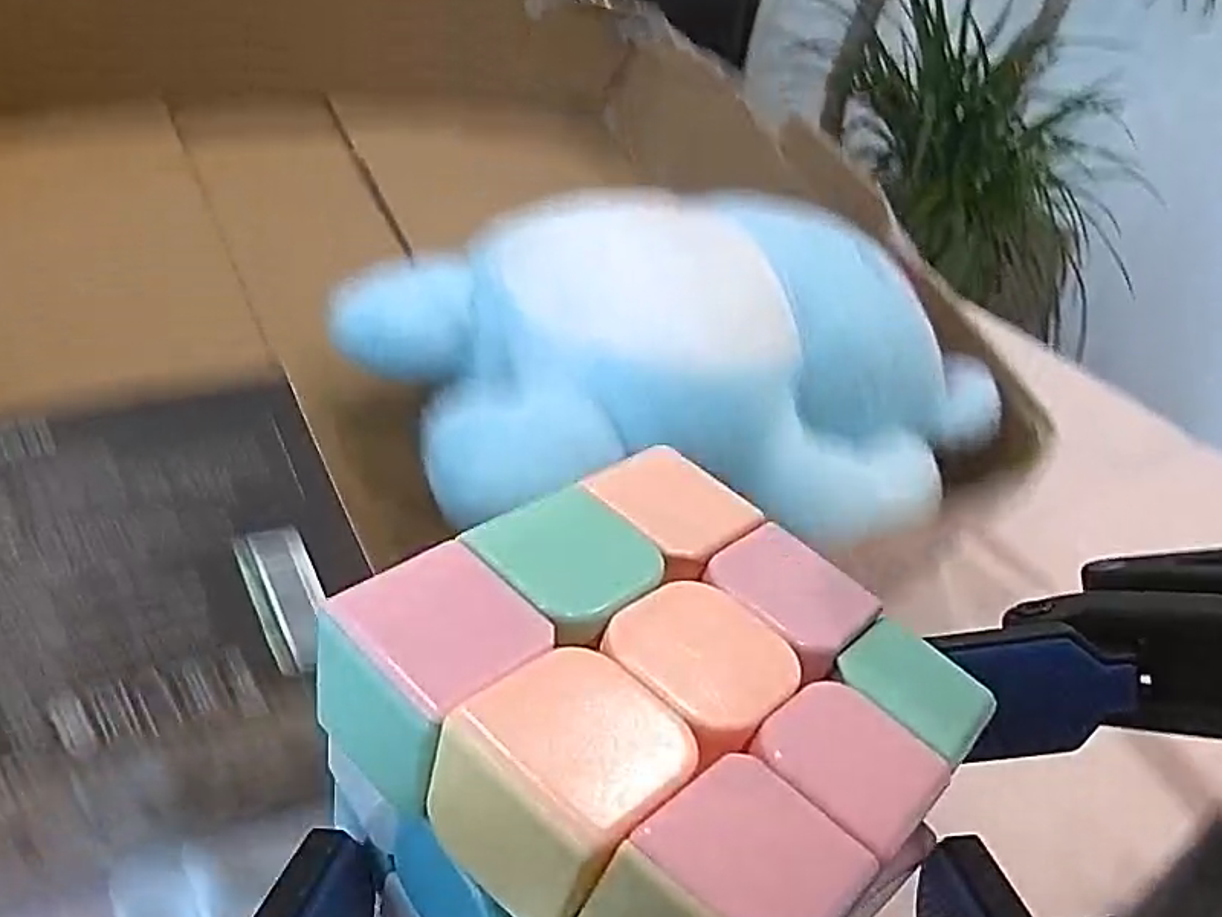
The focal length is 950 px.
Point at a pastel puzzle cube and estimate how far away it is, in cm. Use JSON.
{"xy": [433, 628], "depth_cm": 11.0}
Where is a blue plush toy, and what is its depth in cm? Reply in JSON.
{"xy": [738, 332], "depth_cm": 27.1}
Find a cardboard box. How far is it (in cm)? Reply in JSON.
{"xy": [101, 179], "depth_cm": 31.5}
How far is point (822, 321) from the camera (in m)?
0.291
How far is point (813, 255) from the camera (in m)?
0.300
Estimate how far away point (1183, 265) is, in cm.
158.9
